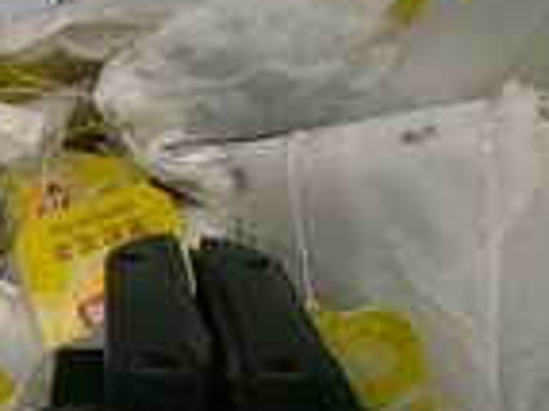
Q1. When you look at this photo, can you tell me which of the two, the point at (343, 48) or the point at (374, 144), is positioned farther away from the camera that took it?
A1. the point at (343, 48)

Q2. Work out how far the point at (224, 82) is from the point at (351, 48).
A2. 2.3 cm

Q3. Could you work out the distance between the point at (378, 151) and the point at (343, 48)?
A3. 3.0 cm

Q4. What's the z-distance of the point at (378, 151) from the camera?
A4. 12.9 cm

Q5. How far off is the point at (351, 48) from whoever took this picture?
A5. 15.2 cm

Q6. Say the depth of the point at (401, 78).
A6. 13.6 cm

